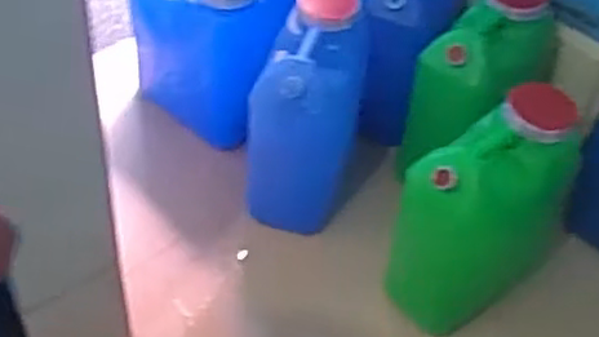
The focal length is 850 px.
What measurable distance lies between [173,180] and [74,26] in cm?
80.6

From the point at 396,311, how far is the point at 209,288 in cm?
35.0

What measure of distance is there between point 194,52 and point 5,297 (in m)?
0.74

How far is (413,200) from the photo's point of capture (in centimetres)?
139.2

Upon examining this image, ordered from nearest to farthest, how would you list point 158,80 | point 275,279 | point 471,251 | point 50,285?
point 50,285 < point 471,251 < point 275,279 < point 158,80

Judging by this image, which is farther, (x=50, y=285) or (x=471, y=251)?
(x=471, y=251)

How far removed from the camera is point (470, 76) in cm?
162.9

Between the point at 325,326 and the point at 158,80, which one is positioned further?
the point at 158,80

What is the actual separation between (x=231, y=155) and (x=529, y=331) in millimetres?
685

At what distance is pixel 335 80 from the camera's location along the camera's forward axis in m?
1.58

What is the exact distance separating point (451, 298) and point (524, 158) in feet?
1.01

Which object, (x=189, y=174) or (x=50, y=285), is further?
(x=189, y=174)

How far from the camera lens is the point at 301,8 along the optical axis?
157.7 centimetres

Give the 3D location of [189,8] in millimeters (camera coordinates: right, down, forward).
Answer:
(-218, -317, 1666)

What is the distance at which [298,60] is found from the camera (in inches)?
57.88

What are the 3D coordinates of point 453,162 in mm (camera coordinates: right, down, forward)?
(244, -11, 1343)

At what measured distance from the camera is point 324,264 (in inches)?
65.28

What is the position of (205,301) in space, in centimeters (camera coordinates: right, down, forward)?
(-17.3, 24.5, 160.3)

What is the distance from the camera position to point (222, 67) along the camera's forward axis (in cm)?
173.3

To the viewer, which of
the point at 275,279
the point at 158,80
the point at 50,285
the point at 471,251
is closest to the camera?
the point at 50,285

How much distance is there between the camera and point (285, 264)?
1.67 m

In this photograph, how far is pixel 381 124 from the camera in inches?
67.44

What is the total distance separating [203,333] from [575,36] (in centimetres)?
95.5
